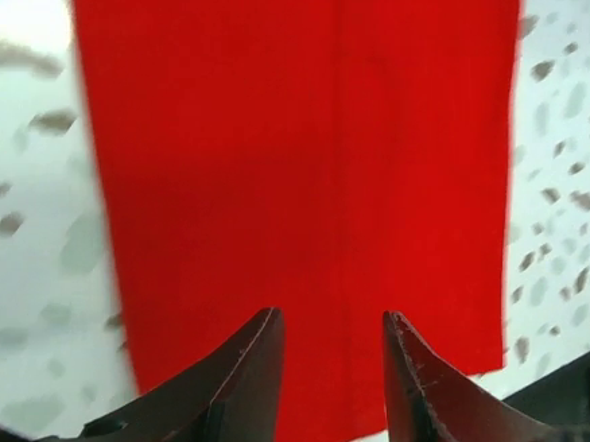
the red cloth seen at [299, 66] lateral position vs fingertips: left 1.8 cm
fingertip plane to the red cloth: 12.9 cm
